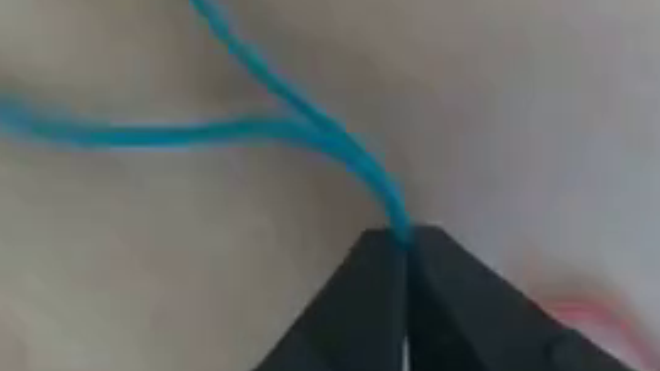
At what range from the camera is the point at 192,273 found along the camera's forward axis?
11.2 centimetres

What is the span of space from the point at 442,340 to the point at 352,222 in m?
0.033

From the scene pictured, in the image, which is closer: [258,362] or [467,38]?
[258,362]

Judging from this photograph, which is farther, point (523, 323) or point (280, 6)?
point (280, 6)

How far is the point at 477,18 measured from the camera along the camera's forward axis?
0.328 feet

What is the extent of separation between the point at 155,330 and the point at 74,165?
0.027 meters

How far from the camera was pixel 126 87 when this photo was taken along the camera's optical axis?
101 millimetres

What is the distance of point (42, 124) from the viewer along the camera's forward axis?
10.2cm

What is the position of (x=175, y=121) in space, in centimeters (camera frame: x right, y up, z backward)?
(-2.0, 0.8, -10.3)

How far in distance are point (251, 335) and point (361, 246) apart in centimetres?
2.9

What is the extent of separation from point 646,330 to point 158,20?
82 millimetres

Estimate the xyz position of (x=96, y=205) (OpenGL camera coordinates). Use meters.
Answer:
(-0.032, -0.003, -0.107)

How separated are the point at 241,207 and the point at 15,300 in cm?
3.5

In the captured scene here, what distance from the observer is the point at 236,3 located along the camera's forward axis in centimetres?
9.8

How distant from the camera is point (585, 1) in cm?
10.0

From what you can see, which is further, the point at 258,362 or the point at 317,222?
the point at 317,222

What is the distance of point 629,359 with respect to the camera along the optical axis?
0.398ft

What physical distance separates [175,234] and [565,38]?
5.8 cm

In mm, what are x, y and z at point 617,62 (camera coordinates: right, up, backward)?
(37, 16, -103)

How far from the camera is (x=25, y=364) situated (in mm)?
116

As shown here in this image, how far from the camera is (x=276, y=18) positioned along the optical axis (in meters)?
0.099
